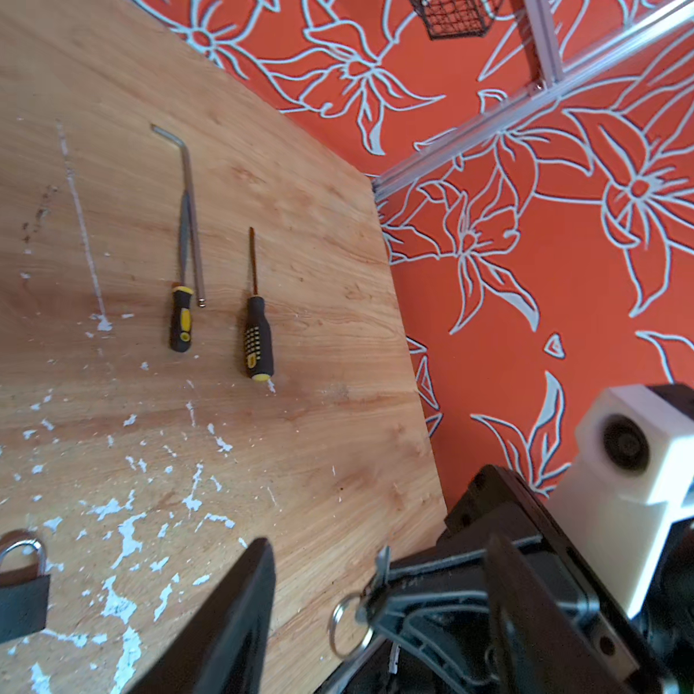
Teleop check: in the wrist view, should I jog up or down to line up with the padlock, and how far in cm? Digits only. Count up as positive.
-14.8
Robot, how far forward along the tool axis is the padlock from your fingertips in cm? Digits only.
7.6
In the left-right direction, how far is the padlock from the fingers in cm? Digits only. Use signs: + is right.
-21.1
